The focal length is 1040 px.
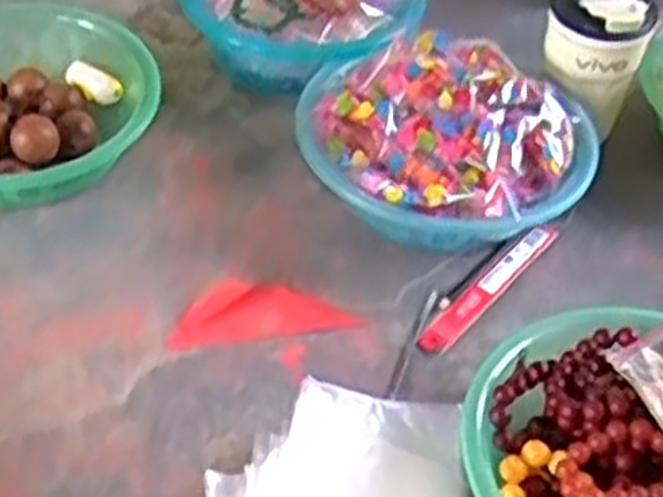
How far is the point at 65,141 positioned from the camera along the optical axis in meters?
0.896

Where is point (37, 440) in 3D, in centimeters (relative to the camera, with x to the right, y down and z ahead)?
(-20.3, 13.2, 70.1)

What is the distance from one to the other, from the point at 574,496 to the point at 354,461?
5.55 inches

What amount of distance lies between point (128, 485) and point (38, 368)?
135mm

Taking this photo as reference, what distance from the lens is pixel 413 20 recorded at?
967 mm

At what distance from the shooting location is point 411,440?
704 millimetres

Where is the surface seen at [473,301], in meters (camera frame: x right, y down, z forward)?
(0.111, 0.042, 0.825)

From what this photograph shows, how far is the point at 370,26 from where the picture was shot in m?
0.977

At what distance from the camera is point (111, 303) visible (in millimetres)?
806

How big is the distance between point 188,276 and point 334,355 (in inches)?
5.40

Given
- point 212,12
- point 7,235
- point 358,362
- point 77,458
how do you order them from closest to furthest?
point 77,458 < point 358,362 < point 7,235 < point 212,12

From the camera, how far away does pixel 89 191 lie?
893 mm

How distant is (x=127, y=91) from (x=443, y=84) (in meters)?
0.284

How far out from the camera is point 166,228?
33.88 inches

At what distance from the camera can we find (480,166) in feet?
2.678

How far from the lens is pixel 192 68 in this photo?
40.62 inches

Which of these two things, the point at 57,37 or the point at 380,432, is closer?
the point at 380,432

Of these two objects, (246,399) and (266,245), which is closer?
(246,399)

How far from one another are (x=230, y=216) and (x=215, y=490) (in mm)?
283

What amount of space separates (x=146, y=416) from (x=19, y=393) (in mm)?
98

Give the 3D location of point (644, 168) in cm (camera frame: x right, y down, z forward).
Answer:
(28.2, -7.2, 96.7)

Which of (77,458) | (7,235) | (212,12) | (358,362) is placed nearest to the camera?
(77,458)

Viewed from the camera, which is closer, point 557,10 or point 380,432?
point 380,432
